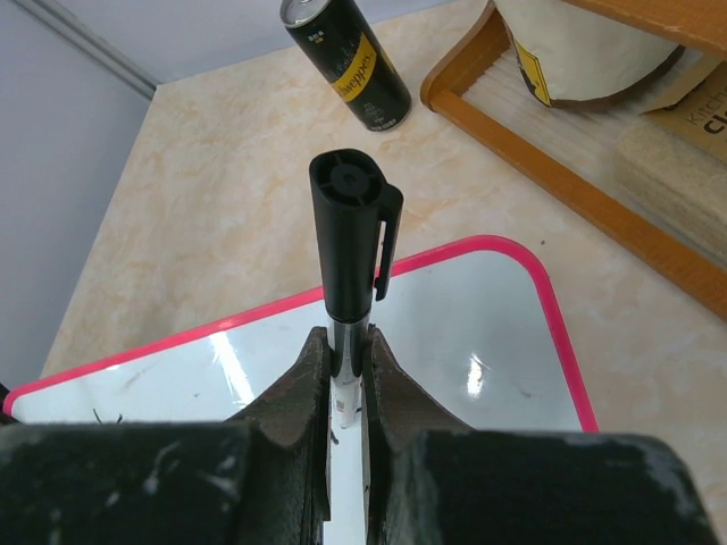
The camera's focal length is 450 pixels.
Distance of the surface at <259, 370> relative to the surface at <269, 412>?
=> 6 inches
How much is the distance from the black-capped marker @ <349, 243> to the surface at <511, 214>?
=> 12 inches
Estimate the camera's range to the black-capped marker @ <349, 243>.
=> 3 inches
